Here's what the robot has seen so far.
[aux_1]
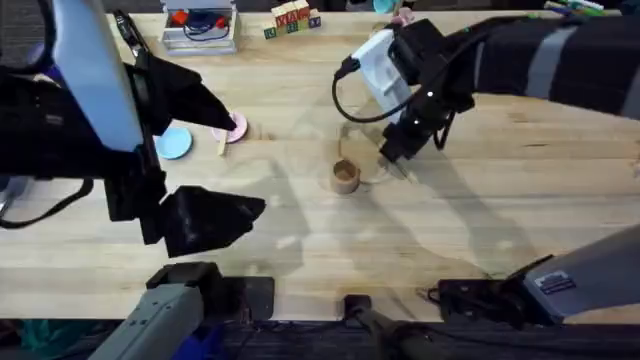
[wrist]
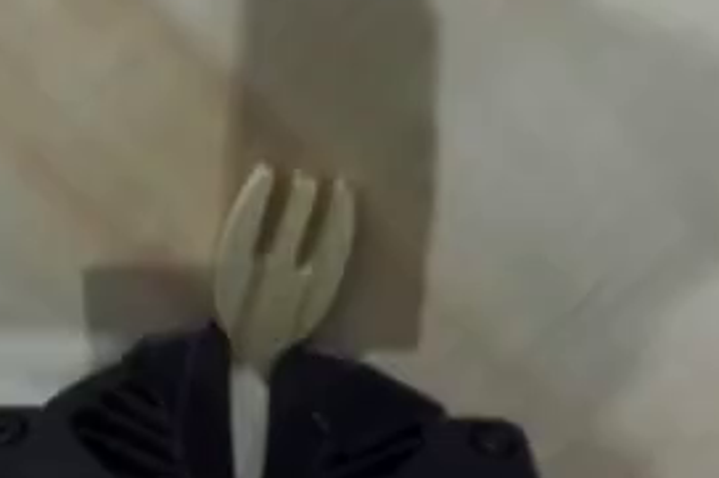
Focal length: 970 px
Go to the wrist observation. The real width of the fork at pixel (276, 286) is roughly 0.026 m.
